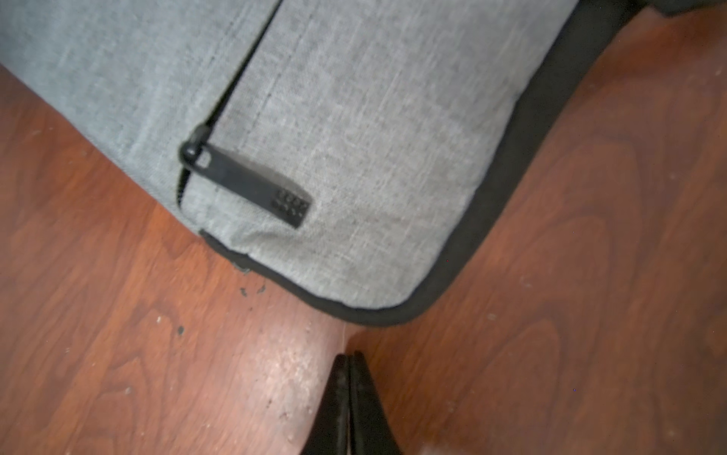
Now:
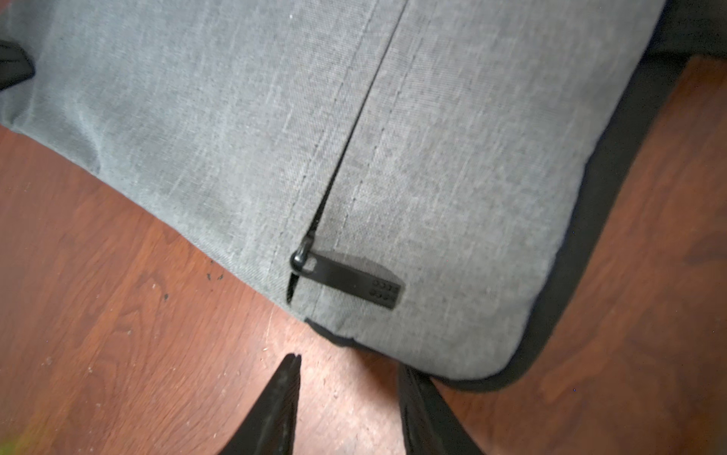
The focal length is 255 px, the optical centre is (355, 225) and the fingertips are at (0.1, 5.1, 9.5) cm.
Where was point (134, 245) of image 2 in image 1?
[118, 269]
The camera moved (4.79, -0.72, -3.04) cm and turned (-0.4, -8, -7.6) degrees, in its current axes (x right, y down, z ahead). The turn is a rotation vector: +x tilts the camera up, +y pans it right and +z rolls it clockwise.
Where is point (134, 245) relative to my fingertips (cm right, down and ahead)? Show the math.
Match in image 1: (118, 269)
Lens distortion: small
With the camera's turn undone = (118, 269) rotated by (0.4, 8, 7.6) degrees = (174, 236)
Parallax in x = 174 - 134 = 40 px
Pixels from centre = 174 - 355 = -181 px
Depth = (focal length · move right - pixels from centre · move ahead) / parallax = (255 · 4.79 - (-181) · (-3.04)) / 40 = (1221.45 - 550.24) / 40 = 671.21 / 40 = 16.8 cm
Right of the camera = (x - centre x) · depth / focal length = (134 - 355) · 16.8 / 255 = -14.6 cm
Down from the camera = (y - centre y) · depth / focal length = (245 - 225) · 16.8 / 255 = 1.3 cm
Offset = (right, down, depth) - fingertips = (-14.6, 1.3, 16.8) - (0.1, 5.1, 9.5) = (-14.7, -3.8, 7.3) cm
Would the fingertips close on that exact spot? no
